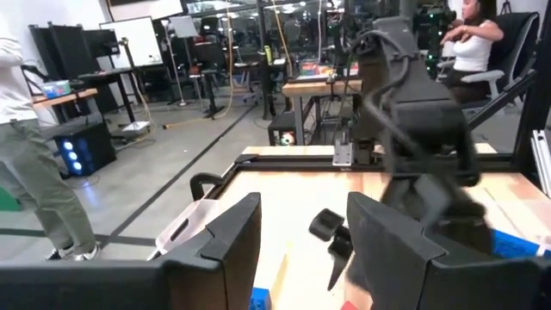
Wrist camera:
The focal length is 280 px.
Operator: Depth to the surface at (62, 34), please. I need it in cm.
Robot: around 338.4 cm
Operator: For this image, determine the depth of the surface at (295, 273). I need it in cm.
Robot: around 46.6 cm
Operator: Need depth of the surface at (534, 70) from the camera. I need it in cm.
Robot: around 57.6 cm
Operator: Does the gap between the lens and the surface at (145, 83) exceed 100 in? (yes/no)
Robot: yes
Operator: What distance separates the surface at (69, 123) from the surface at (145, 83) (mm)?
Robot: around 2220 mm
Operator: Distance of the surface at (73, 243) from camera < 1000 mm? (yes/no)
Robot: no
